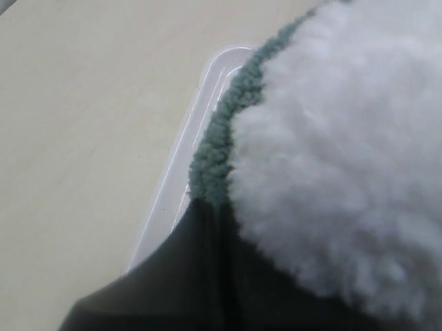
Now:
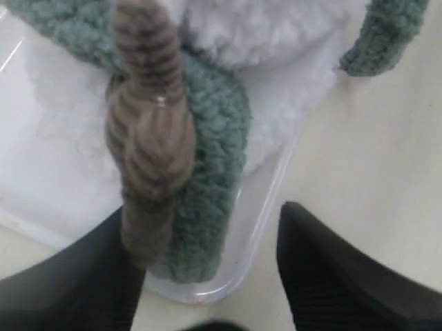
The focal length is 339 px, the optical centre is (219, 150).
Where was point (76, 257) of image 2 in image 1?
on the gripper
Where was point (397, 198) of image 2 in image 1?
out of view
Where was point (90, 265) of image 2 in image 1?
on the gripper
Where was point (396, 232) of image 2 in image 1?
out of view
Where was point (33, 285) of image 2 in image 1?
on the gripper
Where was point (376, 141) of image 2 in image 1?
out of view
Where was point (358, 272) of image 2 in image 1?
on the gripper
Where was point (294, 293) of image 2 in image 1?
on the gripper
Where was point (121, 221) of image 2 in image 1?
on the gripper
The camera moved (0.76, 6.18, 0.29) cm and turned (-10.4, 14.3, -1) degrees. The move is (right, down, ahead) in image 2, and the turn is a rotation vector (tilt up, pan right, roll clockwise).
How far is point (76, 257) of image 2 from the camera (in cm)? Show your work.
Match in image 1: it moves with the camera, so can't triangulate
Depth by eye ≈ 7.6 cm
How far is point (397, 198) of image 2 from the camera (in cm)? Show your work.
Match in image 1: out of view, so can't triangulate
Depth by eye ≈ 22.5 cm
